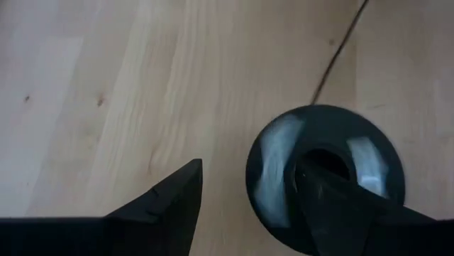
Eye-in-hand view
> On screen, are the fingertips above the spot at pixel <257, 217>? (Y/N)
Y.
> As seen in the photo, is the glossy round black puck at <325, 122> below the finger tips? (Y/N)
N.
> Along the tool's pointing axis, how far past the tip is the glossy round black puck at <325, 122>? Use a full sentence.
Ignoring sideways offset, the glossy round black puck at <325, 122> is ahead of the fingertips along the approach axis by 7 mm.
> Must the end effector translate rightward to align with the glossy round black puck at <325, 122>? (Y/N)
Y
